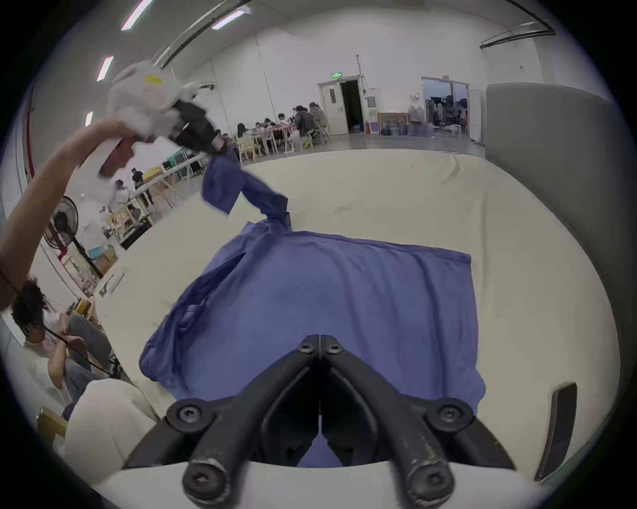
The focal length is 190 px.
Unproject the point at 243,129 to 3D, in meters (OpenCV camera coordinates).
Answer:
(-2.071, -3.429, 4.168)

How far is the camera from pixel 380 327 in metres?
0.232

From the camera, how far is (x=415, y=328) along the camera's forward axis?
218 mm

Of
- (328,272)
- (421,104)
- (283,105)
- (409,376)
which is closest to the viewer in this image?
(409,376)

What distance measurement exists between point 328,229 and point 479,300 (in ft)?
1.101

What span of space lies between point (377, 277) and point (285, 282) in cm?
15.8

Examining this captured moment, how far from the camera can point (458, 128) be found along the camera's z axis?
4378 millimetres

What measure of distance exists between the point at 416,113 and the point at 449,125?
5.138 ft

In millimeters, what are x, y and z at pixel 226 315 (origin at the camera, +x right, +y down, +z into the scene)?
(-157, 105, 287)

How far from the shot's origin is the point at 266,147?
4901 mm

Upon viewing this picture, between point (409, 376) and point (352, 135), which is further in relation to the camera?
point (352, 135)

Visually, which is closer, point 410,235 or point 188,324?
point 188,324

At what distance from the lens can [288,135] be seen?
4.616 meters

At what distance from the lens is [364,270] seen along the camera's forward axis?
315mm

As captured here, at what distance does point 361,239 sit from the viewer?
0.376m

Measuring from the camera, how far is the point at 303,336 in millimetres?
244

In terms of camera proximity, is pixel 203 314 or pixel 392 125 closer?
pixel 203 314

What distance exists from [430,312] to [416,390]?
11.0cm

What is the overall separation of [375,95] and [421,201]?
259.94 inches

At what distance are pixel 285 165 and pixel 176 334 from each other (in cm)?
106.1

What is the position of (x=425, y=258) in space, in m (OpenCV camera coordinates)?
(0.191, 0.007, 0.302)

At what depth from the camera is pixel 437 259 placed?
0.294 metres

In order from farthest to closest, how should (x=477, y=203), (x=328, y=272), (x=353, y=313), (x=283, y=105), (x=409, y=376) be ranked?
(x=283, y=105)
(x=477, y=203)
(x=328, y=272)
(x=353, y=313)
(x=409, y=376)
